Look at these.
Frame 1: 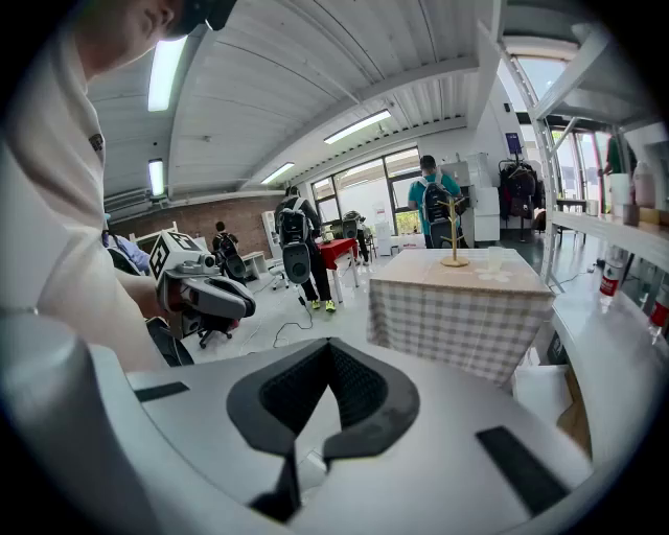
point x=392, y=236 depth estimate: 3.99 metres
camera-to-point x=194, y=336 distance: 1.80 metres
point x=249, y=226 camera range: 4.42 metres
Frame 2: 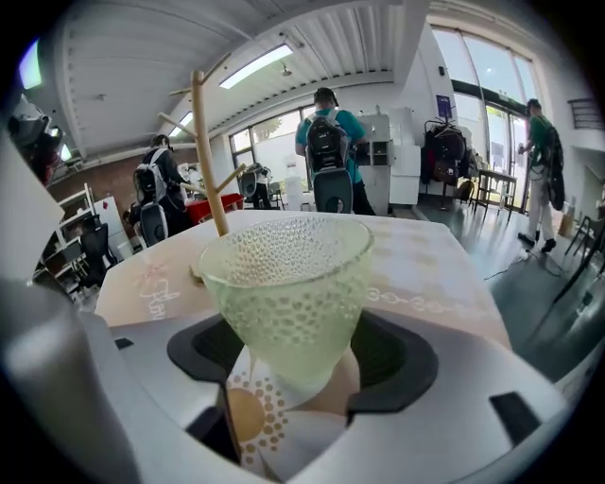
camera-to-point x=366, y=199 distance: 1.24 metres
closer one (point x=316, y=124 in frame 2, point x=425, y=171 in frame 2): point x=316, y=124 in frame 2
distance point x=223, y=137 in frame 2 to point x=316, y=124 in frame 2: 4.32 metres
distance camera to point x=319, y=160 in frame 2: 1.10 metres
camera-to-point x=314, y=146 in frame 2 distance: 1.04 metres
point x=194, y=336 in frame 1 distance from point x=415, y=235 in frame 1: 4.83 metres
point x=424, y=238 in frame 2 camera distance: 0.23 metres
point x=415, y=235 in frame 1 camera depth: 3.60 metres
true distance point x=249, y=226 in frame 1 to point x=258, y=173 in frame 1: 1.68 metres
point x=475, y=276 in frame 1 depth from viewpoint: 0.57 metres
